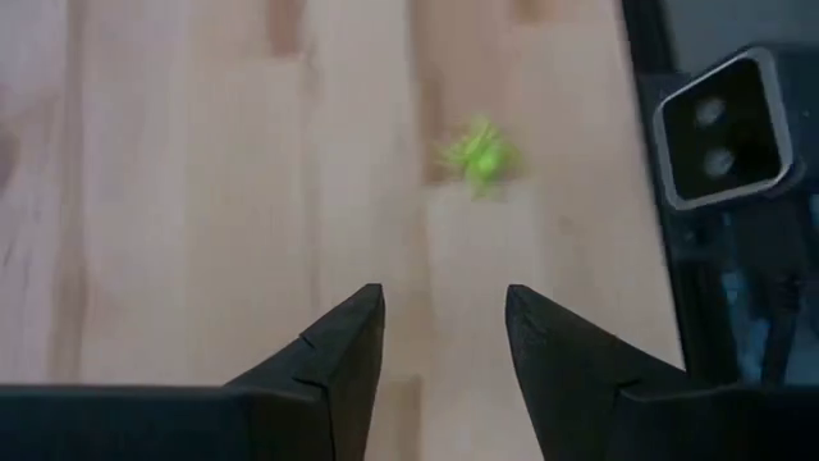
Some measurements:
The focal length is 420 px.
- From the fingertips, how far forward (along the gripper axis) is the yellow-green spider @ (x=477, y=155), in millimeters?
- 69 millimeters
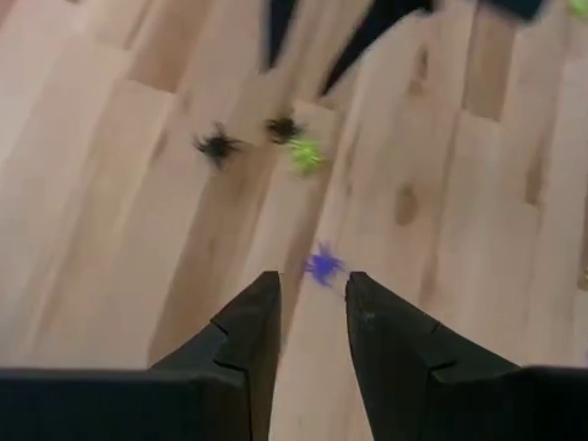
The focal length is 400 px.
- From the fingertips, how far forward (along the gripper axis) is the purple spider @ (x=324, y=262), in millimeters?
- 170 millimeters
